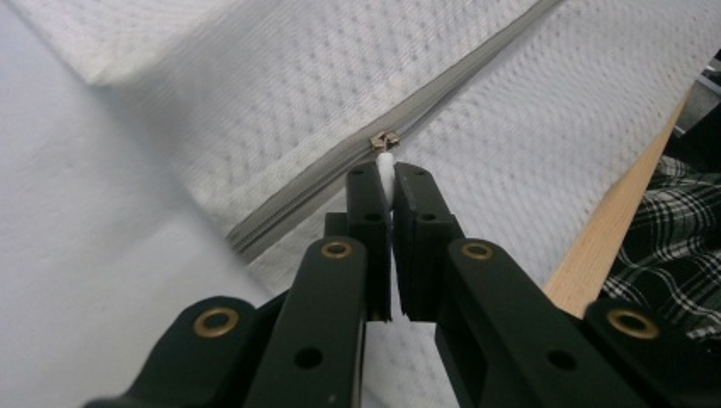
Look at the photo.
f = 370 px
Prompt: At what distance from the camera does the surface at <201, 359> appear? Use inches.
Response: 2.1 inches

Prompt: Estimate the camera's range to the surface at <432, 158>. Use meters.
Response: 0.157 meters

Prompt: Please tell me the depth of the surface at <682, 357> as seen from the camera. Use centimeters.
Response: 5.4 centimeters

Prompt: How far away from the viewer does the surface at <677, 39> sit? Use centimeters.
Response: 20.6 centimeters

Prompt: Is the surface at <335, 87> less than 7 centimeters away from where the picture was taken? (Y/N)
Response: N

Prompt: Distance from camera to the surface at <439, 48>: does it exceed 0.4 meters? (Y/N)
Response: N

